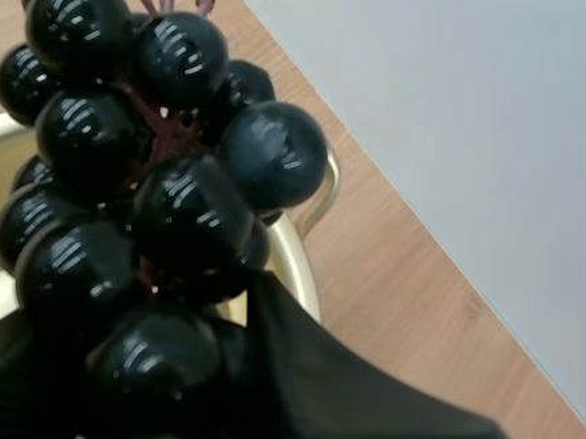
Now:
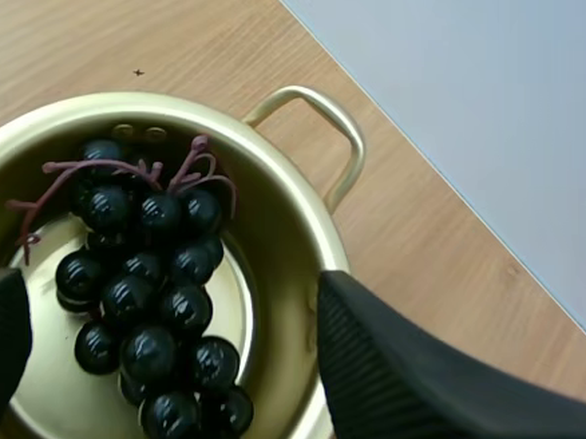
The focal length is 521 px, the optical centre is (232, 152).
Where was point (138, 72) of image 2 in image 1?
hidden
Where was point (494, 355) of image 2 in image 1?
[454, 390]
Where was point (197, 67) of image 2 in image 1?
hidden
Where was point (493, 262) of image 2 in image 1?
[456, 297]
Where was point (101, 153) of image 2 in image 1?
moved
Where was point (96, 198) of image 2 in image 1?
moved
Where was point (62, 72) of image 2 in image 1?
hidden
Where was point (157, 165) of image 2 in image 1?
moved
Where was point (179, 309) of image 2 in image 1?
moved
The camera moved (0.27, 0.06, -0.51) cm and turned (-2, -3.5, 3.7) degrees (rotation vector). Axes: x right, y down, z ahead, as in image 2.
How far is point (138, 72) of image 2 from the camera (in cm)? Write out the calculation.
Match in image 1: hidden, so can't triangulate
Depth ≈ 30.5 cm
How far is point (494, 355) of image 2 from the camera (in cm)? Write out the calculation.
Match in image 1: (454, 390)
Lens distortion: small
With the camera's turn undone = (454, 390) rotated by (2, 3.5, -3.7) degrees = (504, 359)
Parallax in x = 504 − 494 = 10 px
Pixels from centre = 504 − 232 = 272 px
Depth = (focal length × move right − pixels from centre × move ahead) ÷ parallax = (521 × 0.27 − 272 × (-0.51)) ÷ 10 = (140.67 − (-138.72)) ÷ 10 = 279.39 ÷ 10 = 27.9 cm
